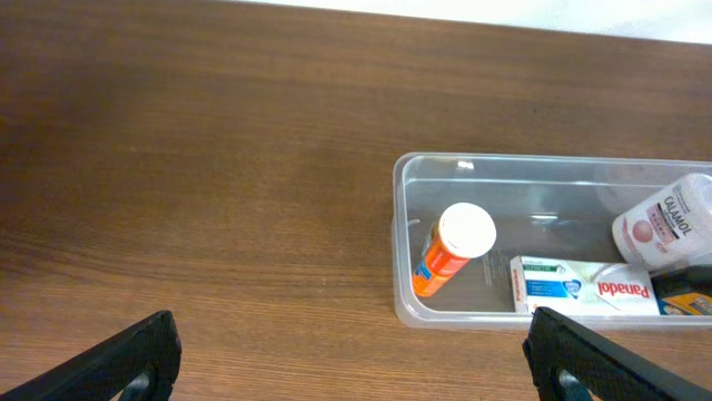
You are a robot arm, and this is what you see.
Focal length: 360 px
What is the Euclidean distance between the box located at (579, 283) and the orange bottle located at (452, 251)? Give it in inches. 7.3 inches
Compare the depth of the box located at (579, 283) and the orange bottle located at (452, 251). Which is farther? the box
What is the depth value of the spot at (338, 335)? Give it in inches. 12.7 inches
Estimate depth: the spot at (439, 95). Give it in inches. 18.4 inches
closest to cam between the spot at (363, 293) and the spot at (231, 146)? the spot at (363, 293)
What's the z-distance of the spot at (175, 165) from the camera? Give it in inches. 15.6 inches
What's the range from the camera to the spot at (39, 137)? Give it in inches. 15.9 inches
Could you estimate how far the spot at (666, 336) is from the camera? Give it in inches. 13.3 inches
